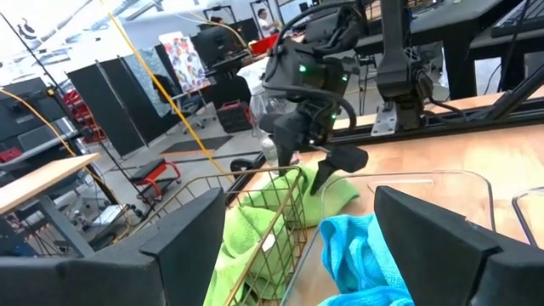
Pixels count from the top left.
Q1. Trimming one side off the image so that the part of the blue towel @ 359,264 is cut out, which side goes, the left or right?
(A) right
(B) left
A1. (A) right

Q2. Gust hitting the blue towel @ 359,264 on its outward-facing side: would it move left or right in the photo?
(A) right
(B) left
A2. (B) left

